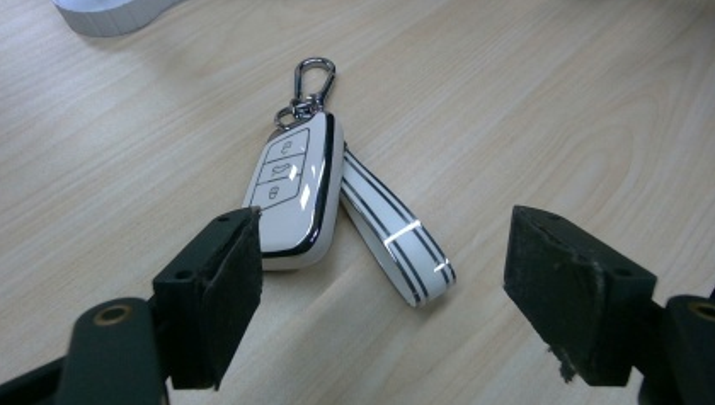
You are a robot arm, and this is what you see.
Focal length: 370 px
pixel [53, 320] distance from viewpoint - 13.8 cm
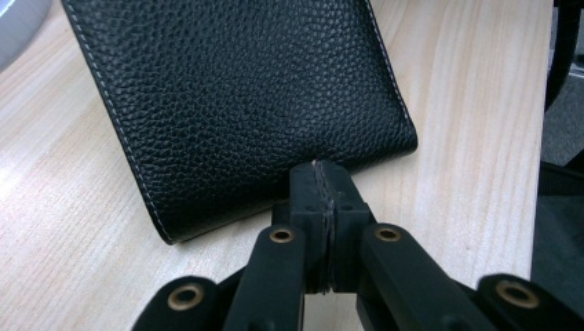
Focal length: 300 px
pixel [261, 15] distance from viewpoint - 10.9 cm
